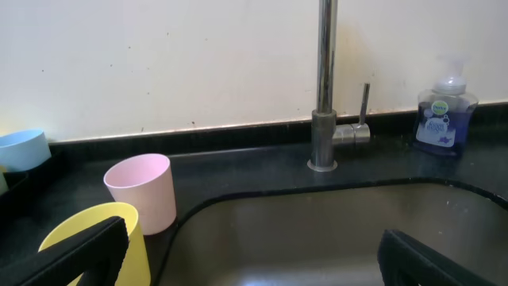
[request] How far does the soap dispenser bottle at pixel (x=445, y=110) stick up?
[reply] 0.121 m
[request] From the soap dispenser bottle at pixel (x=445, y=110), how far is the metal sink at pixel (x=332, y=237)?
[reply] 0.282 m
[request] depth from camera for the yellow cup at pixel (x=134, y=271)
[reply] 0.225 m
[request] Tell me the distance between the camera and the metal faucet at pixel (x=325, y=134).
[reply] 0.394 m
